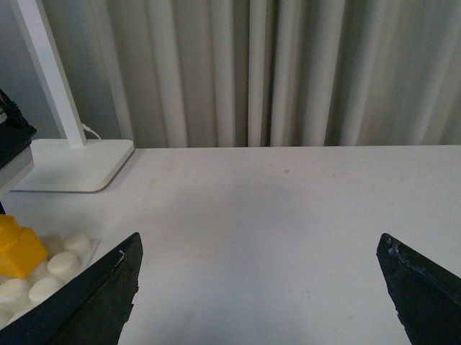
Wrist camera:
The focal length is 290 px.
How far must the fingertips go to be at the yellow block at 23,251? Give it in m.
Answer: 0.275 metres
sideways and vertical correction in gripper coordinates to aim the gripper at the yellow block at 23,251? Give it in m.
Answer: left by 0.208 metres; down by 0.130 metres
